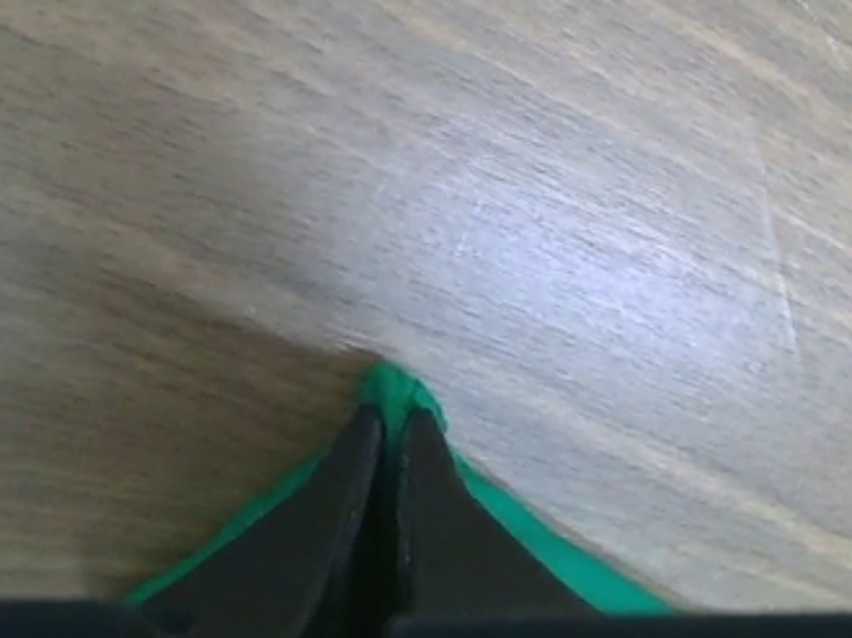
Is the separation between the green cloth at (391,388) and the tool tip below 1.8 centimetres? Return a boolean.
true
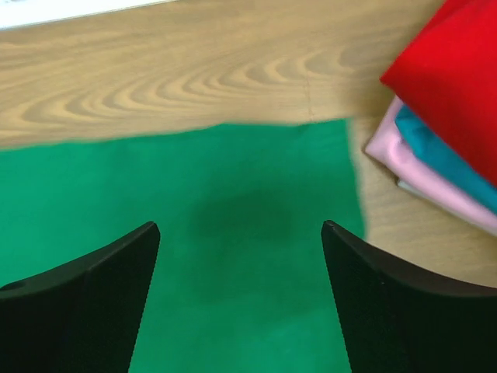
Is the separation between the green cloth at (238,197) and the tool tip below 10 centimetres? Return a boolean.
true
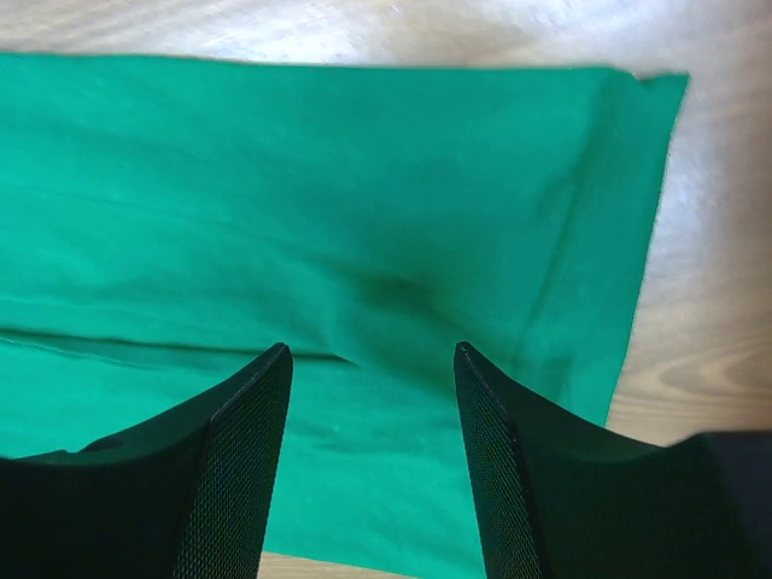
Is the separation between the green cloth at (205,214) and the tool tip below 20 centimetres? Return a boolean.
true
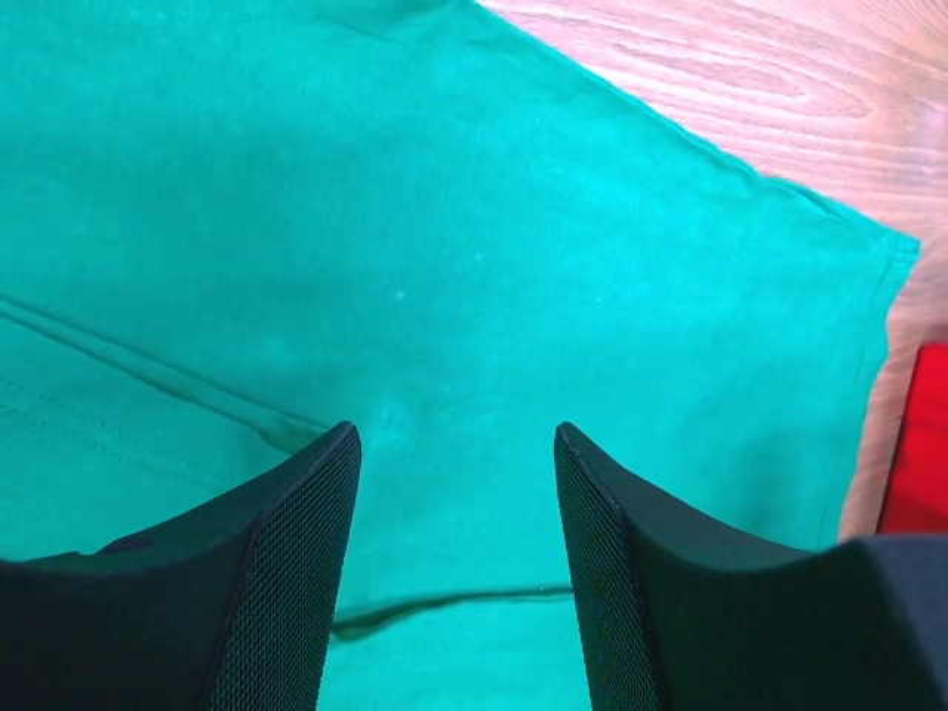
Is the separation between the green cloth at (291,218) and the tool tip below 4 centimetres? Return a boolean.
false
